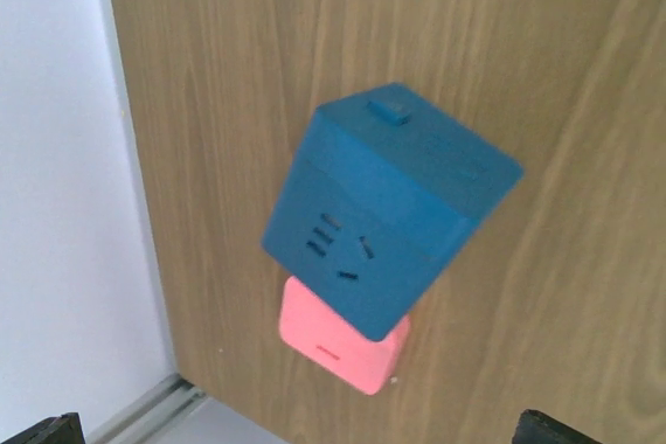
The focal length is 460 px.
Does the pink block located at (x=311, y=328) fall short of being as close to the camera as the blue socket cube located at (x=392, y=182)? Yes.
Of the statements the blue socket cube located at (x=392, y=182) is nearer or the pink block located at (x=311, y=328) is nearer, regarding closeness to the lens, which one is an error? The pink block is nearer.
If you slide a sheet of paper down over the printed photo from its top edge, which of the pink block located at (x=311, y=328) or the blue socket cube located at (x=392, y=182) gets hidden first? The blue socket cube.
